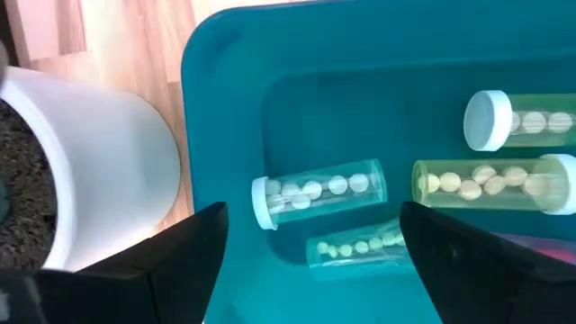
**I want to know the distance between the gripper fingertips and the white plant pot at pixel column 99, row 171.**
0.087 m

